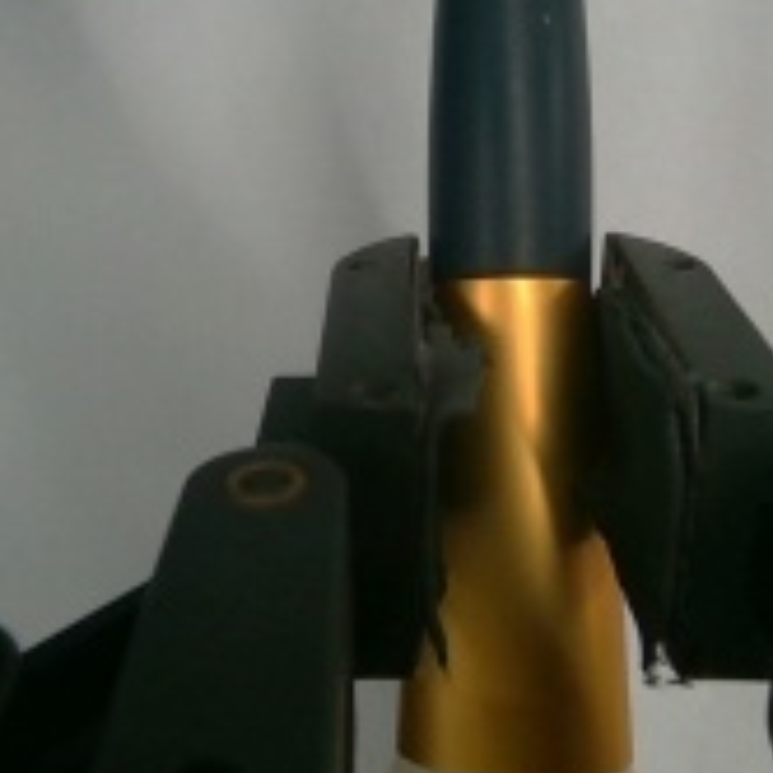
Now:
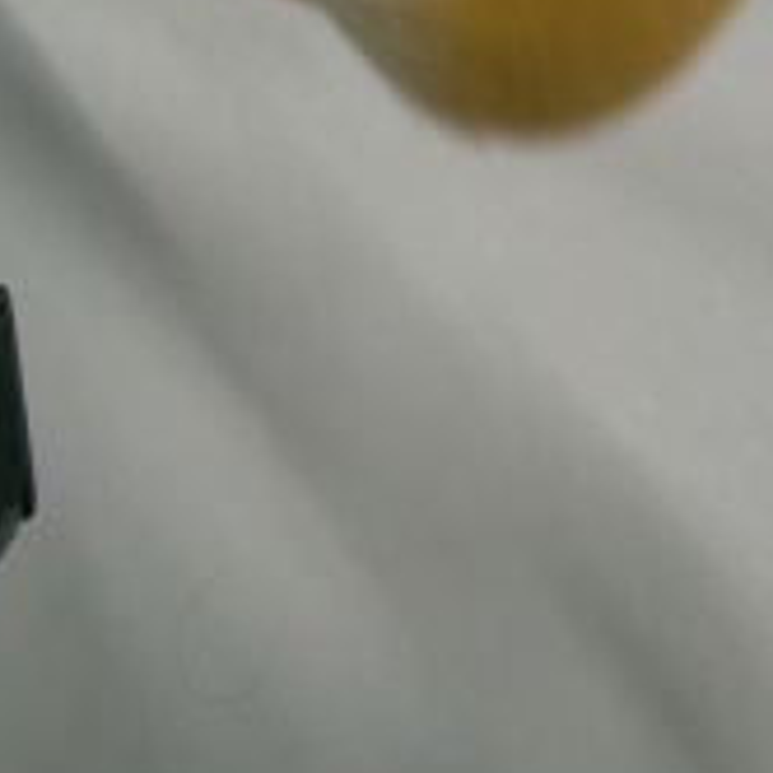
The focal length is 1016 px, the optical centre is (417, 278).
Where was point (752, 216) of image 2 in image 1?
out of view
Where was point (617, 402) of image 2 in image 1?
out of view
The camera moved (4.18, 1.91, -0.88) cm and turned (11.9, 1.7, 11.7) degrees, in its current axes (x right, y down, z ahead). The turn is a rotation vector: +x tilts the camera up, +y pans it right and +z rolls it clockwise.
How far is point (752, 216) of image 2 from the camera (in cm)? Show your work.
Match in image 1: out of view, so can't triangulate
Estimated depth ≈ 18.3 cm
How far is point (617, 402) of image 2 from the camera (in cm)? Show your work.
Match in image 1: out of view, so can't triangulate
Estimated depth ≈ 17.3 cm
